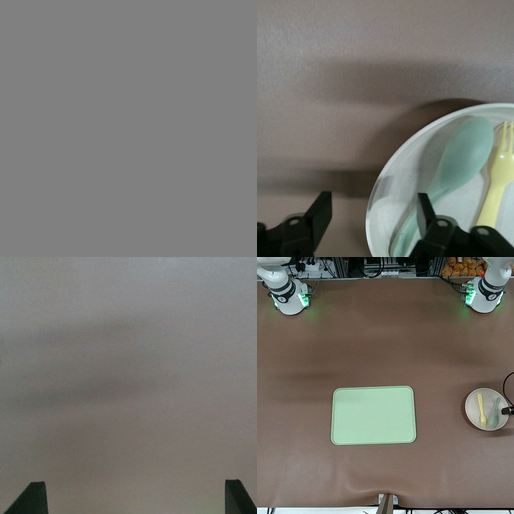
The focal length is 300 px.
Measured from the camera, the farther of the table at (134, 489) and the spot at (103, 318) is the table at (134, 489).
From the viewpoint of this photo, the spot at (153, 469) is 25 in away.
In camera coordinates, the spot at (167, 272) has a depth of 20 in.
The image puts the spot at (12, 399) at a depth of 24 in.
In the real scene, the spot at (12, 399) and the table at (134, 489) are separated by 12 in, point to point.
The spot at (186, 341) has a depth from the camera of 22 in.
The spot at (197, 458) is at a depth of 25 in.
